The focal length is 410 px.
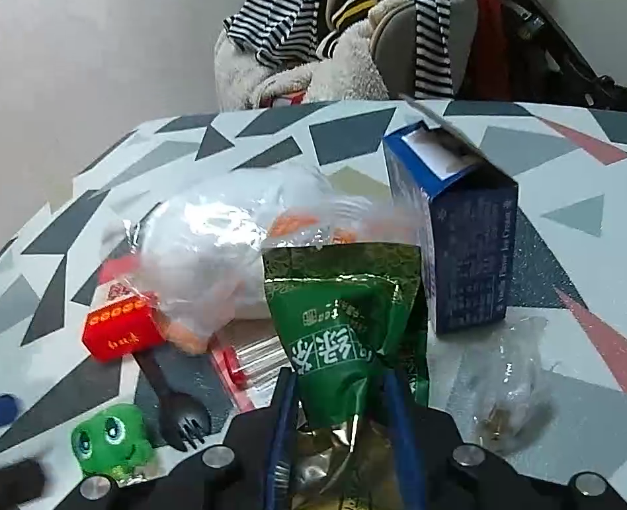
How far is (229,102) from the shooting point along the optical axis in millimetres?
926

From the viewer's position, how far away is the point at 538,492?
0.060m

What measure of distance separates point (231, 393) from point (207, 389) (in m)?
0.027

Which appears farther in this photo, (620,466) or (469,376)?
(469,376)

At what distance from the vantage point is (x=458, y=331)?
20.0 cm

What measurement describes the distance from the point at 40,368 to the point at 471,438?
0.295 m

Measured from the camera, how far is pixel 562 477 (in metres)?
0.126

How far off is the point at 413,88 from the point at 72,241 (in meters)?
0.575

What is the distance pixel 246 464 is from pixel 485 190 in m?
0.132

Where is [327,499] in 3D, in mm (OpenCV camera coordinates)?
(3, 62, 90)

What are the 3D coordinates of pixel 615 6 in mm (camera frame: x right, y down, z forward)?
(823, -726, 743)

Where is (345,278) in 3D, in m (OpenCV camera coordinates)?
(0.009, 0.007, 0.117)

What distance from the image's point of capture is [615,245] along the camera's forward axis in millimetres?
217

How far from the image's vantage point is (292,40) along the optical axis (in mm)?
803

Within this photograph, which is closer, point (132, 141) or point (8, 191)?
point (132, 141)

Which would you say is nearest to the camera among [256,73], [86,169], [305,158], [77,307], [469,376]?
[469,376]

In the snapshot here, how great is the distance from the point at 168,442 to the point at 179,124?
558 mm

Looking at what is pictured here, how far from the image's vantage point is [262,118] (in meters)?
0.548

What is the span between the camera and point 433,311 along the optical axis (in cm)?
19.6

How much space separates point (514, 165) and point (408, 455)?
31.4 cm

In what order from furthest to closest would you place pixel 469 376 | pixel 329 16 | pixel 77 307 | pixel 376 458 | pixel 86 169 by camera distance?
pixel 329 16 → pixel 86 169 → pixel 77 307 → pixel 469 376 → pixel 376 458

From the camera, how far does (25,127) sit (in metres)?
0.890
